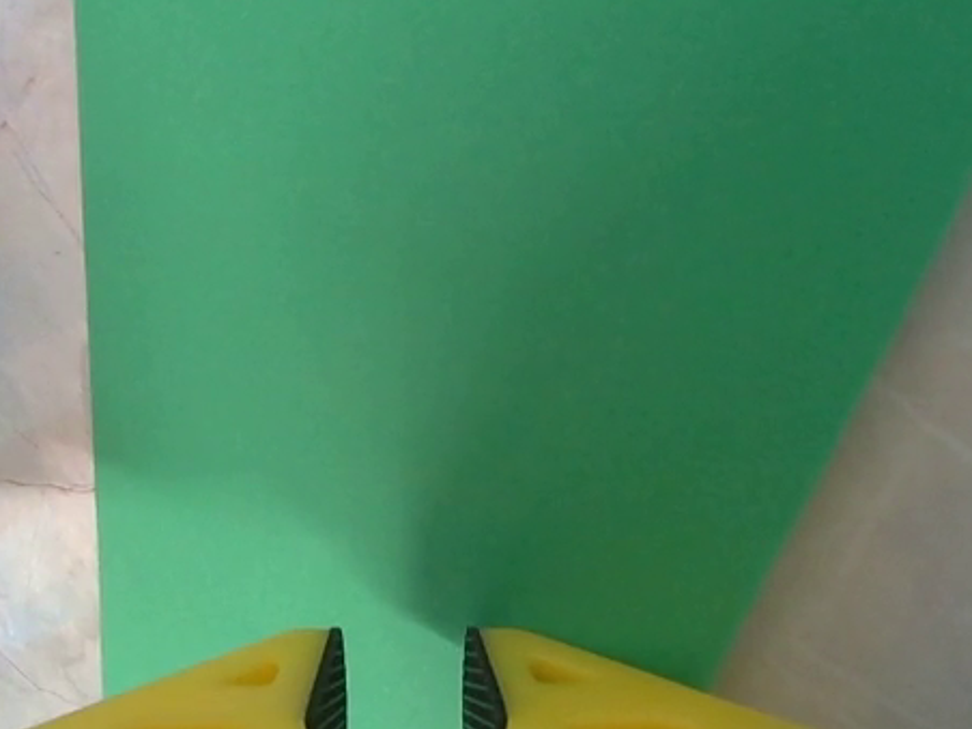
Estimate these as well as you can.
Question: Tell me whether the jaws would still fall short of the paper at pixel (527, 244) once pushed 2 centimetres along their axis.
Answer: no

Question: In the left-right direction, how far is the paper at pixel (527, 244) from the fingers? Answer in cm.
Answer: Estimate: 1.1 centimetres right.

